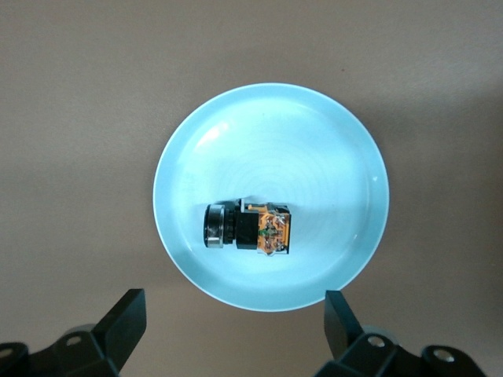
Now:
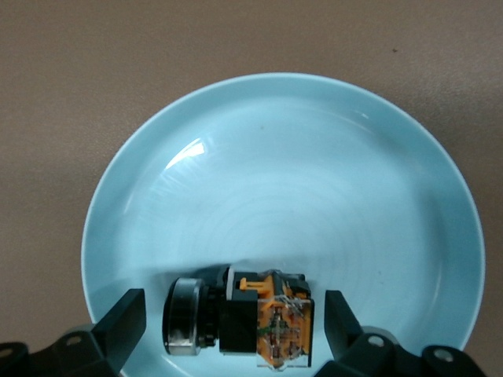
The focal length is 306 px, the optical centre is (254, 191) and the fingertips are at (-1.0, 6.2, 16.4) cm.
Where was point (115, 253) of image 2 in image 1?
[171, 191]
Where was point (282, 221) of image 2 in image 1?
[274, 171]
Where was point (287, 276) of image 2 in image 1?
[276, 206]
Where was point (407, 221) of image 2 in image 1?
[349, 173]
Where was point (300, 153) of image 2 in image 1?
[286, 131]
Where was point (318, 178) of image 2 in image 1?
[296, 146]
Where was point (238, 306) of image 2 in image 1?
[247, 216]
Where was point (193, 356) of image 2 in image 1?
[221, 249]
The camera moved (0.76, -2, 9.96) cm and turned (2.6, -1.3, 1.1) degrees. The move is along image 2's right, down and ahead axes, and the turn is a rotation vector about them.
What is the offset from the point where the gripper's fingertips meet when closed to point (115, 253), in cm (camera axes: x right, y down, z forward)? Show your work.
Match in image 1: (171, 191)
Lens distortion: small
With the camera's turn undone = (171, 191) rotated by (-2.6, 1.3, -1.1) degrees = (178, 206)
Parallax in x = 178 - 115 = 63 px
Pixels from centre = 178 - 254 = -76 px
Depth = (focal length * move right - pixels from centre * move ahead) / parallax = (306 * 0.76 - (-76) * 9.96) / 63 = (232.56 - (-756.96)) / 63 = 989.52 / 63 = 15.7 cm
Right of the camera = (x - centre x) * depth / focal length = (115 - 254) * 15.7 / 306 = -7.1 cm
Down from the camera = (y - centre y) * depth / focal length = (253 - 191) * 15.7 / 306 = 3.2 cm
From the fingertips = (right, down, depth) - fingertips = (-7.1, 3.2, 15.7) - (-1.0, 6.2, 16.4) = (-6.1, -3.0, -0.7) cm
If I closed now, would that point be between the fingertips? no
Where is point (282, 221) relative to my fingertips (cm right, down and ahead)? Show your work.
Match in image 1: (274, 171)
Lens distortion: small
With the camera's turn undone = (274, 171) rotated by (-2.6, 1.3, -1.1) degrees = (281, 184)
Parallax in y = 184 - 221 = -37 px
Pixels from centre = 184 - 191 = -7 px
Depth = (focal length * move down - pixels from centre * move ahead) / parallax = (306 * (-2) - (-7) * 9.96) / (-37) = (-612 - (-69.72)) / (-37) = -542.28 / (-37) = 14.7 cm
Right of the camera = (x - centre x) * depth / focal length = (282 - 254) * 14.7 / 306 = 1.3 cm
Down from the camera = (y - centre y) * depth / focal length = (221 - 191) * 14.7 / 306 = 1.4 cm
From the fingertips = (right, down, depth) - fingertips = (1.3, 1.4, 14.7) - (-1.0, 6.2, 16.4) = (2.3, -4.8, -1.7) cm
If I closed now, would that point be between the fingertips? no
